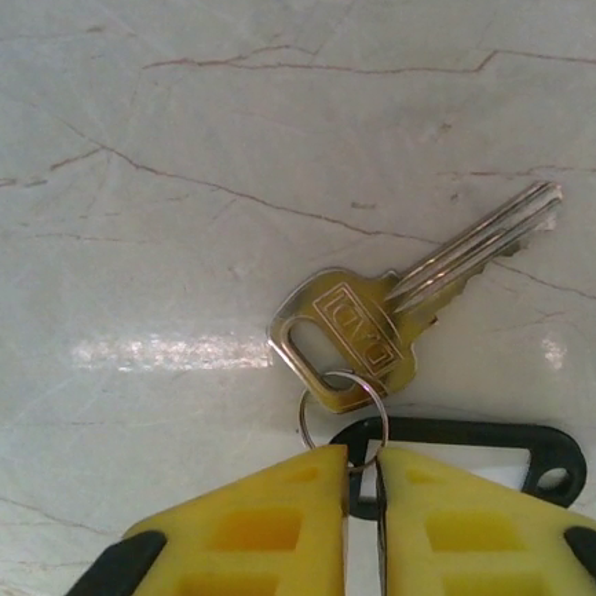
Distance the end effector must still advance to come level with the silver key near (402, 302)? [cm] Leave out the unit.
1.1
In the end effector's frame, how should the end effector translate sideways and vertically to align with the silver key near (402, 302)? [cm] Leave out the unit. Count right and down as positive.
0.6, -2.8
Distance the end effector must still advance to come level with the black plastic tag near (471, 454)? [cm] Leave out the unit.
0.8
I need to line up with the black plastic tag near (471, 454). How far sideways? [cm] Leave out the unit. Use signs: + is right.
2.0
